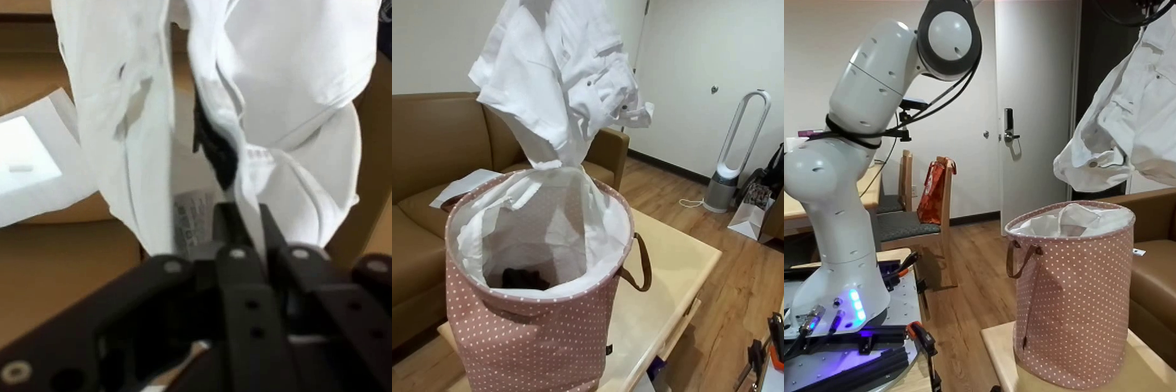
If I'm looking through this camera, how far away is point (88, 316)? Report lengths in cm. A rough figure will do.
10
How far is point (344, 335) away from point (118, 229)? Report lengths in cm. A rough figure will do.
126
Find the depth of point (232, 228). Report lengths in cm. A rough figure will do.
15
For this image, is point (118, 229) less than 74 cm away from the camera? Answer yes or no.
no
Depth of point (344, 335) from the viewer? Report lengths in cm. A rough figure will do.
9
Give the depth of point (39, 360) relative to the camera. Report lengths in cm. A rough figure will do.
9
